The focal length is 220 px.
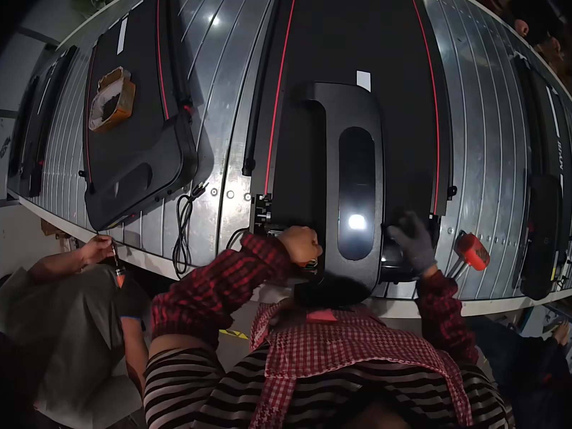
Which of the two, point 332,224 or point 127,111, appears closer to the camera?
point 332,224

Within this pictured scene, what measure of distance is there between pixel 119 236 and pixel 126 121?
0.407m

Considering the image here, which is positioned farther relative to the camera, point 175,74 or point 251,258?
point 175,74

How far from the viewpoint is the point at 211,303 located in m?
0.286

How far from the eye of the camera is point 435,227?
45.2 cm

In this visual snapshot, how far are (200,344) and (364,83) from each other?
0.605m

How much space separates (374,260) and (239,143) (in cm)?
45.0

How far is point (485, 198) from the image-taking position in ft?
1.595

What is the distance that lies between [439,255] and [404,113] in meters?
0.425

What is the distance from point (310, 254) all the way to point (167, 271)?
1.778 feet

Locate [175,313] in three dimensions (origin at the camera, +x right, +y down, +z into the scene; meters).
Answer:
(-0.155, 0.137, 0.257)

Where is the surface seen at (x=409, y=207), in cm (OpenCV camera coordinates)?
(27.6, -1.6, 44.0)

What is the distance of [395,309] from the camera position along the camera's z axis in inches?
22.05

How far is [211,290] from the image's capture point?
0.290m

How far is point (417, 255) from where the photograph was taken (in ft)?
1.159

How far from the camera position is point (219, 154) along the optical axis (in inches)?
22.66

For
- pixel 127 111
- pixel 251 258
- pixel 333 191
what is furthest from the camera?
pixel 127 111

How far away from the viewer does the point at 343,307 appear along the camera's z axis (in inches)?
17.90

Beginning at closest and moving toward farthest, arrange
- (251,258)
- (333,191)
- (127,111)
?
(251,258)
(333,191)
(127,111)

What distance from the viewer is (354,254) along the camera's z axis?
0.428m

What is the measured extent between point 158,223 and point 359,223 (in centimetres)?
58.9

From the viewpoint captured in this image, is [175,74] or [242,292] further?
[175,74]

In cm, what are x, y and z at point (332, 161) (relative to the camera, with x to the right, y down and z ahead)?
(9.1, -10.4, 41.6)
